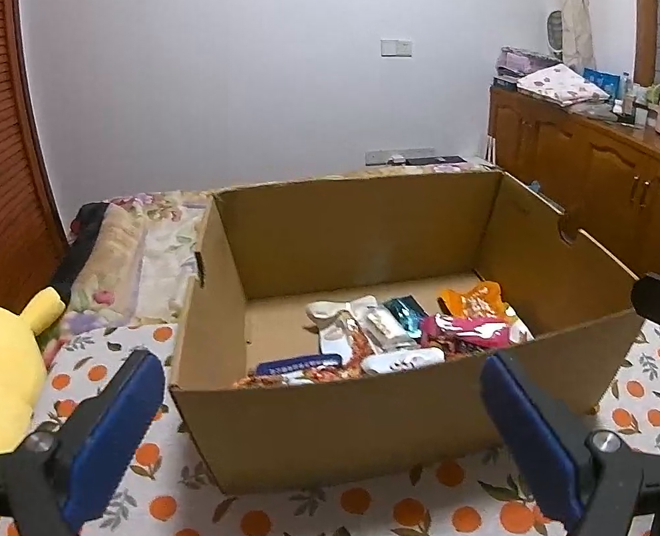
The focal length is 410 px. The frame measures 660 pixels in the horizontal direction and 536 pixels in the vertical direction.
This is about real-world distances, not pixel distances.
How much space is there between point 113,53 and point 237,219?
5.992 ft

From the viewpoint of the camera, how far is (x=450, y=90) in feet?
6.670

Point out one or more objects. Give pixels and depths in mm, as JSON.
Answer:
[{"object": "dark blue flat pack", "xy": [298, 365], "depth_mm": 303}, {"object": "teal foil packet", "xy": [405, 308], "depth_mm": 380}]

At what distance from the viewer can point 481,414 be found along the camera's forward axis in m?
0.228

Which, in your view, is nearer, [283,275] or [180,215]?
[283,275]

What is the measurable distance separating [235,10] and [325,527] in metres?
2.001

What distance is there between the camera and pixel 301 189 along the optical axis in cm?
37.7

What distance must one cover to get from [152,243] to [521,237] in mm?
945

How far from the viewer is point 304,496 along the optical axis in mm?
245

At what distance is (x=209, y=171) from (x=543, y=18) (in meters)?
2.145

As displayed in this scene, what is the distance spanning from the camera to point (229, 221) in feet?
1.241

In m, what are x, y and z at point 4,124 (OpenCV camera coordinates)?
(-0.829, -0.349, 0.745)

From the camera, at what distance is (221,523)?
0.739 feet

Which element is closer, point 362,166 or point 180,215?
point 180,215

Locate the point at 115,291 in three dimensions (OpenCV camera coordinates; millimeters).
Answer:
(-450, 56, 777)

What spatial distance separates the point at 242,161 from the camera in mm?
2049

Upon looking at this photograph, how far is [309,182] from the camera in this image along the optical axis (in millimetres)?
374

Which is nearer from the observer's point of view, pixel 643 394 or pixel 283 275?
pixel 643 394
